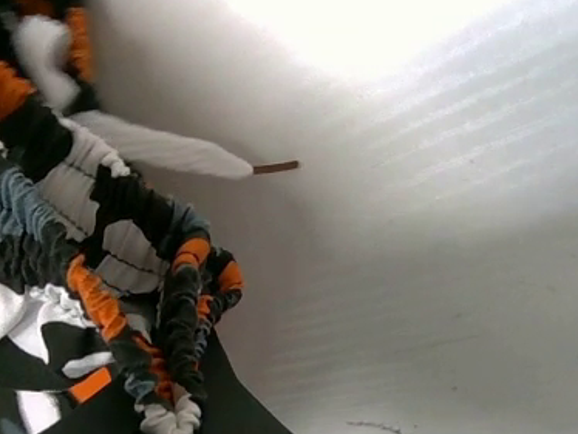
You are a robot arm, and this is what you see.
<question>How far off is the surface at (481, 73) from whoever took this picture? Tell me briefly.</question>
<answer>Depth: 13.4 cm.</answer>
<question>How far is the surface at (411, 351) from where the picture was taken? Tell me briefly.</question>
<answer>16.5 cm or so.</answer>
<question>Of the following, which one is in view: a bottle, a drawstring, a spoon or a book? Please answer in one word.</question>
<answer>Drawstring</answer>
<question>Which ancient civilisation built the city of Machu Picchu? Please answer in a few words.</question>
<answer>The Inca civilisation</answer>
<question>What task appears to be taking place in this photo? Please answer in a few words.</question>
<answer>Handling a garment</answer>
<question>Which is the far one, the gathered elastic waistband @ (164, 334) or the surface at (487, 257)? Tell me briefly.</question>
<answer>The surface at (487, 257) is more distant.</answer>
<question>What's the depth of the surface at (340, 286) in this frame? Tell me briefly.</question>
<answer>The camera is 16.5 cm from the surface at (340, 286).</answer>
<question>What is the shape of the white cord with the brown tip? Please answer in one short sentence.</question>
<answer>It is long and narrow, tapering towards a thin tip.</answer>
